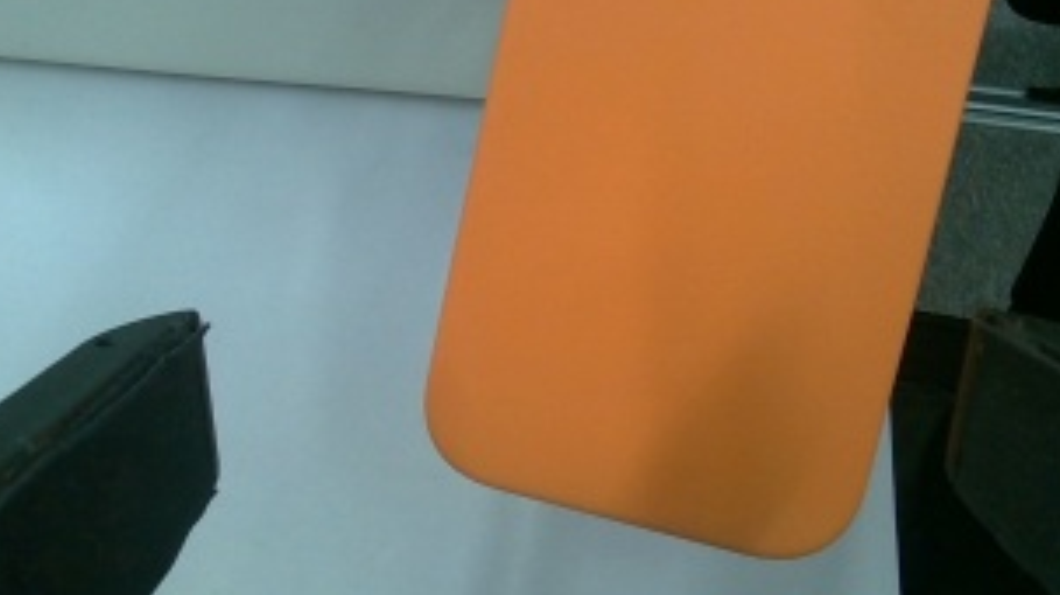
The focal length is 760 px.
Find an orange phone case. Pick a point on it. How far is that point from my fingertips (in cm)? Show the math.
Where the fingertips would meet: pixel (565, 341), depth ≈ 11.4 cm
Orange phone case: pixel (743, 19), depth ≈ 11.9 cm
Ahead = object depth - fingertip depth = 11.9 - 11.4 = 0.5 cm
Right of the fingertips ≈ 2.8 cm
Down from the fingertips ≈ -5.0 cm
Distance = √(ahead² + right² + down²) = √(0.5² + 2.8² + (-5.0)²) = 5.8 cm
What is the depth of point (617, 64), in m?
0.12
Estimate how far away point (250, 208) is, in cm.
26.3
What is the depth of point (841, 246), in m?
0.12
